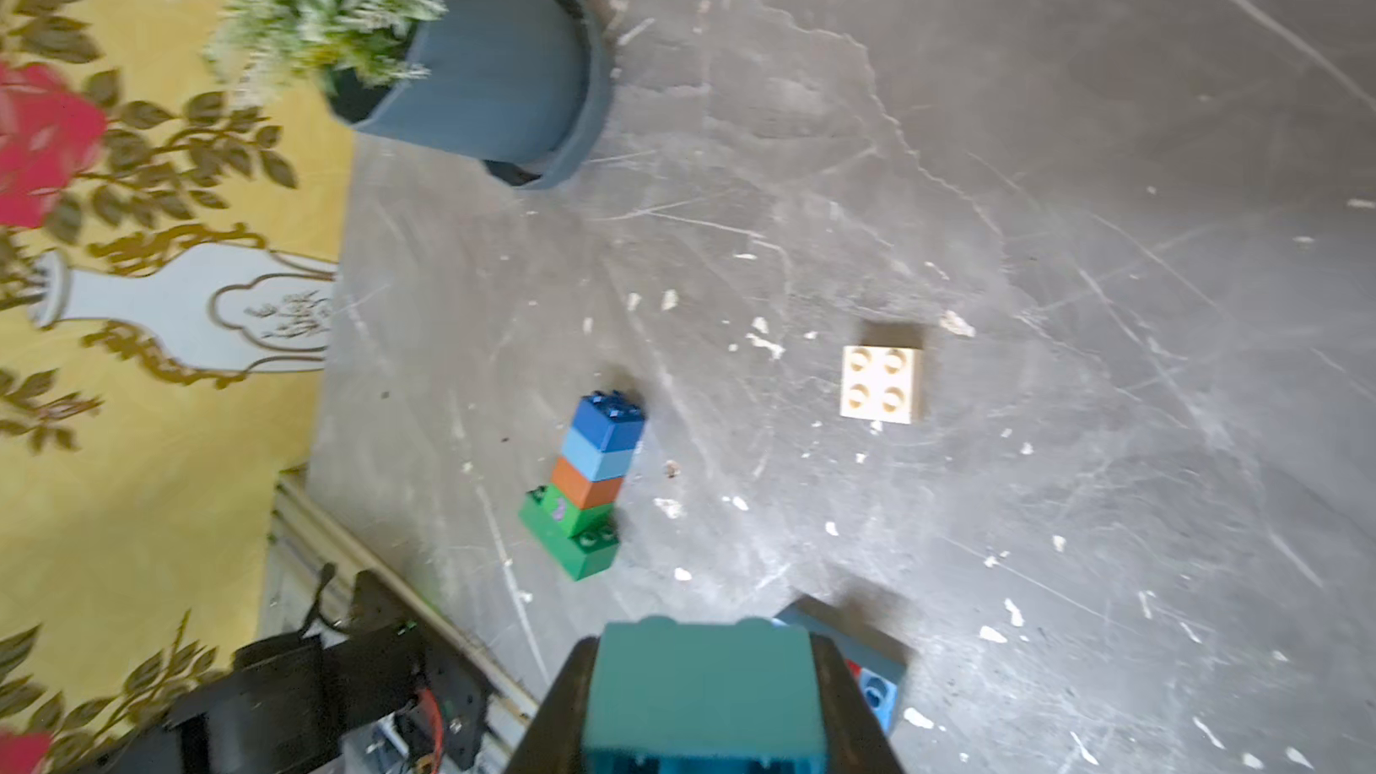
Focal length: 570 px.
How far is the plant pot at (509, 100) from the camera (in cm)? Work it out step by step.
Real span ~ 12.7 cm
Edges: (415, 26), (593, 145)
Apparent span = sqrt((593 - 415)**2 + (145 - 26)**2) = 214 px
Depth = focal length * real span / apparent span = 570 * 12.7 / 214 = 33.8 cm
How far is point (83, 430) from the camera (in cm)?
52.5
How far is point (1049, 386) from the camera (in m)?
0.245
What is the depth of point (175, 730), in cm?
34.2
